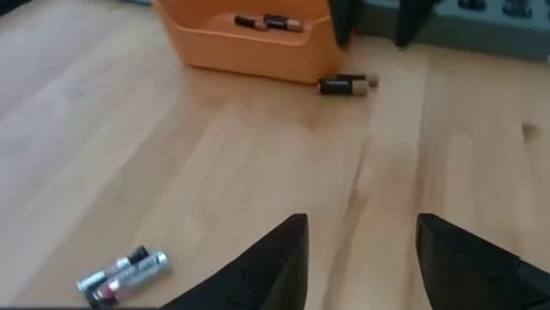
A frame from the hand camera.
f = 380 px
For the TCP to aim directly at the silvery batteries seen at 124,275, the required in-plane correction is one hundred thirty-seven millimetres to the left and eighty-seven millimetres down.
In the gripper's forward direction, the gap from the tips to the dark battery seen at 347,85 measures two hundred eighty-two millimetres.
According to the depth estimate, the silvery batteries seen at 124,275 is two hundred thirty-three millimetres from the camera.
